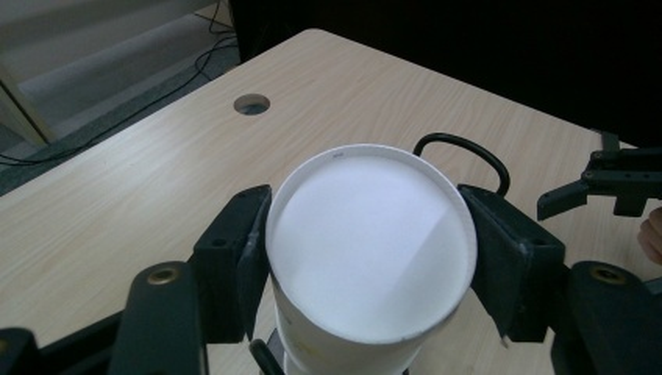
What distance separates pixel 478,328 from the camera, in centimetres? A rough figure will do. 28 centimeters
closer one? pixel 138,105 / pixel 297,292 pixel 297,292
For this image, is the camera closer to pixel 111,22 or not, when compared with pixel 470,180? no
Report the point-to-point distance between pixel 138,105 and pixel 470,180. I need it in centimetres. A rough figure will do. 149 centimeters
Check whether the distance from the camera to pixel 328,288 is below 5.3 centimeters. no
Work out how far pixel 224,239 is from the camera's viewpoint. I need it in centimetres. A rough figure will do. 7 centimeters
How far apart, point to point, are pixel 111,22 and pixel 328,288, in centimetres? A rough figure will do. 159 centimeters
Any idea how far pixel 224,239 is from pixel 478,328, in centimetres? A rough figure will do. 27 centimeters
